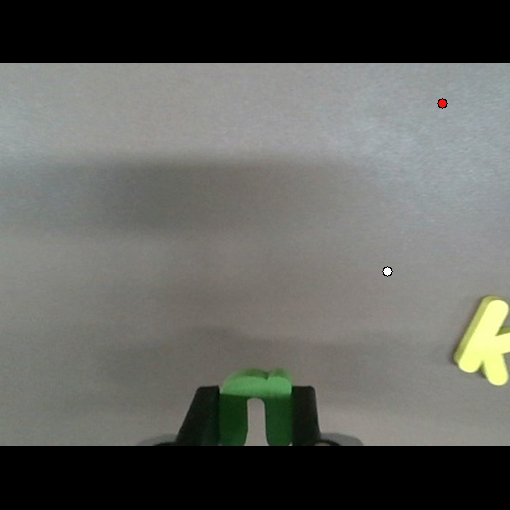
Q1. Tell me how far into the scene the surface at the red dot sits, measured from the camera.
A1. ~18.6 centimeters.

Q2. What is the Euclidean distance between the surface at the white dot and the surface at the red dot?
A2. ~7.2 centimeters.

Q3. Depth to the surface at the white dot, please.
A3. ~20.1 centimeters.

